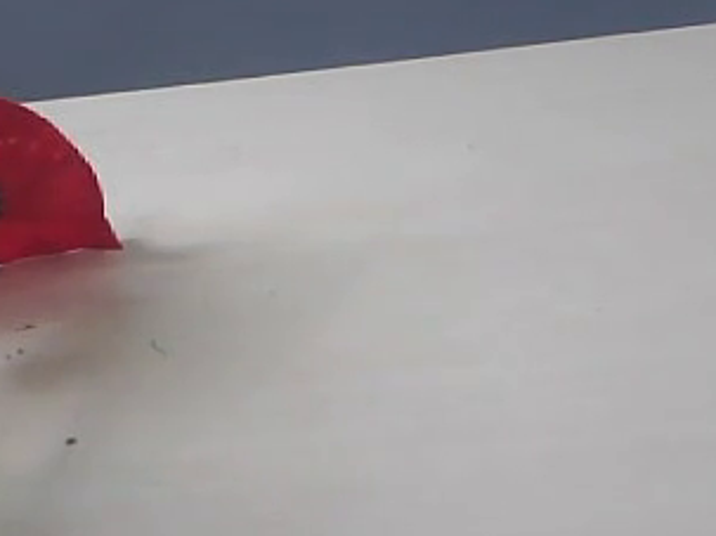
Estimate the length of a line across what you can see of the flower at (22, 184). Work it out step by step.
Real size ≈ 6.9 cm
Opposite edges: (9, 99), (33, 256)
Apparent size = √((33 - 9)² + (256 - 99)²) = 159 px
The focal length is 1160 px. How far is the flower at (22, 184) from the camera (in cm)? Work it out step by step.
Depth = focal length × real size / apparent size = 1160 × 6.9 / 159 = 50.3 cm
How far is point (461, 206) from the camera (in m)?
0.53
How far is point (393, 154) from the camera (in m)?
0.58
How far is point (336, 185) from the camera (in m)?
0.56
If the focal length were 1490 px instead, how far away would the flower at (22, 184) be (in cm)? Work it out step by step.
Depth = focal length × real size / apparent size = 1490 × 6.9 / 159 = 64.7 cm
